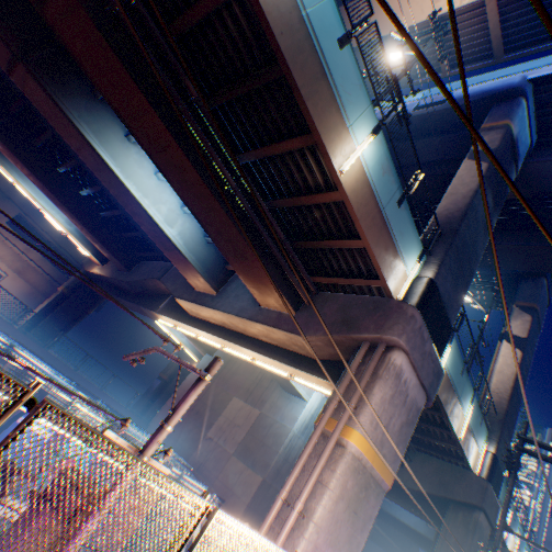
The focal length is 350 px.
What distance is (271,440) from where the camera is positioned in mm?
22265

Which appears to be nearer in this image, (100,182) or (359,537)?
(359,537)

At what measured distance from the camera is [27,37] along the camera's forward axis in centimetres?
1155

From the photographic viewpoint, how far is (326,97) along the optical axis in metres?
8.39

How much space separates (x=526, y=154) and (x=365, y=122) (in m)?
16.3

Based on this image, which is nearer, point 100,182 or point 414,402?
point 414,402

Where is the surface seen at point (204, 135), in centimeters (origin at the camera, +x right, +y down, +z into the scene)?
(-205, -410, 1013)

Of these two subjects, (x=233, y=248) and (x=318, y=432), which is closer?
(x=318, y=432)

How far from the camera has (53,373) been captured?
17765 millimetres

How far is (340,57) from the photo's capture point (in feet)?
28.0

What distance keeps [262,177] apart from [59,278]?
3922 cm

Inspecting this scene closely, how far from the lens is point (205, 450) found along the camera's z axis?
24321 millimetres

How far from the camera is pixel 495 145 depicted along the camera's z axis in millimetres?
15787

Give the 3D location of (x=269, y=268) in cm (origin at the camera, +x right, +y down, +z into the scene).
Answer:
(-20, -30, 1233)

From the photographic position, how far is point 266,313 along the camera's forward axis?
565 inches

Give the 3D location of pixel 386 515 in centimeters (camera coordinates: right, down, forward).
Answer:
(1024, 2177, 3285)

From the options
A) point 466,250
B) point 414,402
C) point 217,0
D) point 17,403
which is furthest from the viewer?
point 466,250

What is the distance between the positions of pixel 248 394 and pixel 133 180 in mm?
17348

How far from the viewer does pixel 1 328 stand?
22.0 m

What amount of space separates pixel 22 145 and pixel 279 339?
750 inches

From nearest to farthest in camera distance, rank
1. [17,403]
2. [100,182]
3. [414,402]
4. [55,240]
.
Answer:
[17,403], [414,402], [100,182], [55,240]

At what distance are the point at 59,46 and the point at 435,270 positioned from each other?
1502cm

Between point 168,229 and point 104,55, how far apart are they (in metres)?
7.61
